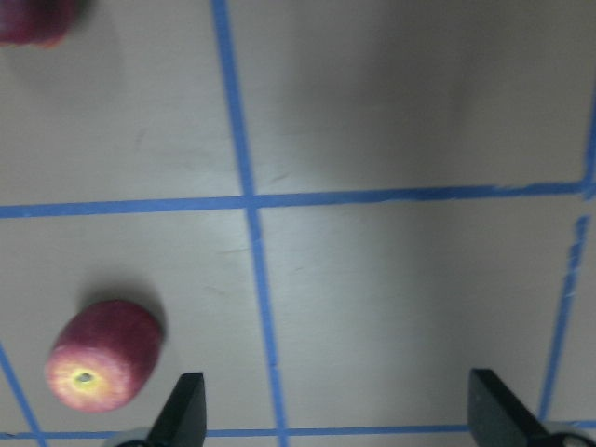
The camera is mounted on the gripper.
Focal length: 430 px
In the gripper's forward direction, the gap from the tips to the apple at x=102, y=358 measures 14.0 cm.
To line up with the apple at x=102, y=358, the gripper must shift left.
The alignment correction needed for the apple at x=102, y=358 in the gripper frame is 15.4 cm to the left and 5.4 cm down.
